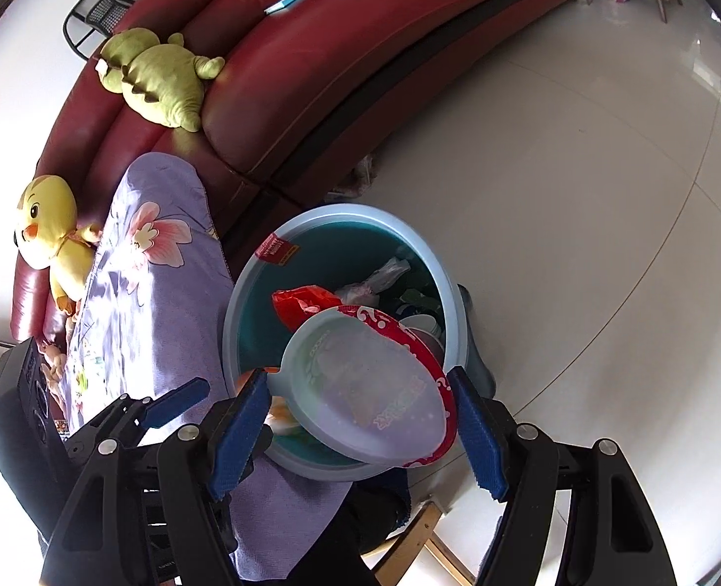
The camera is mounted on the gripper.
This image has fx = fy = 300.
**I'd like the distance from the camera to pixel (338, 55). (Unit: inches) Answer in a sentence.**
In camera coordinates, pixel (338, 55) has a depth of 16.8in.

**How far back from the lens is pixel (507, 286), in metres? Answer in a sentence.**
The depth of pixel (507, 286) is 0.567m.

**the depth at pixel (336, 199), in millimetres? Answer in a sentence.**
Relative to the camera, pixel (336, 199) sits at a depth of 784mm.

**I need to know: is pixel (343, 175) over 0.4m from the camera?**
Yes.

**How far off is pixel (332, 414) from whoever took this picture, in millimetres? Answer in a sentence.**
Looking through the camera, pixel (332, 414) is about 112mm away.

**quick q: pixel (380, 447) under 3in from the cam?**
No.

